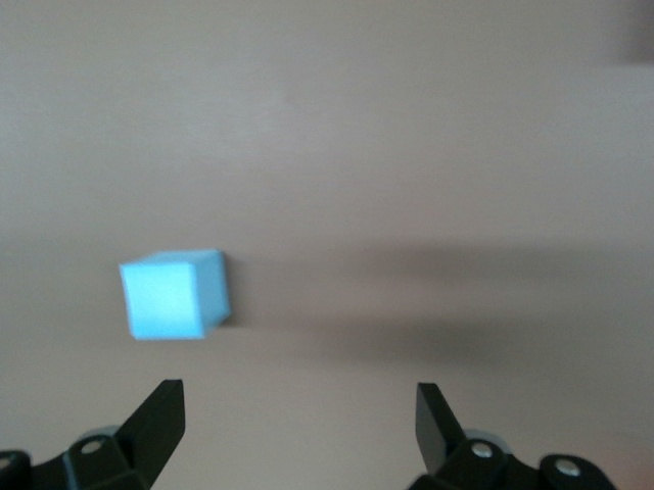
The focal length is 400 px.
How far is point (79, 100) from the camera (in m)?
0.349
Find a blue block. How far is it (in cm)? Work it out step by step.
Pixel: (176, 290)
Edge pixels: (126, 302), (226, 289)
Span in the image = √((226 − 126)² + (302 − 289)²) = 101 px
Physical span ≈ 8.2 cm
Distance = focal length × physical span ÷ span in the image = 400 × 8.2 ÷ 101 = 32.5 cm
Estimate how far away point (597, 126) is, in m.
0.313
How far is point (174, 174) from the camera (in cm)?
35.2
